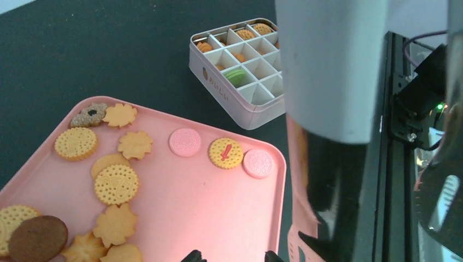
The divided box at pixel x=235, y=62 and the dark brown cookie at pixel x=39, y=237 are 0.32 m apart.
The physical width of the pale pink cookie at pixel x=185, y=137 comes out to 0.04 m.
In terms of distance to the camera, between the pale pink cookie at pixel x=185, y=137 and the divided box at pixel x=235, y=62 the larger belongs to the divided box.
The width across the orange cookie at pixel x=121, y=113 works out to 0.04 m.
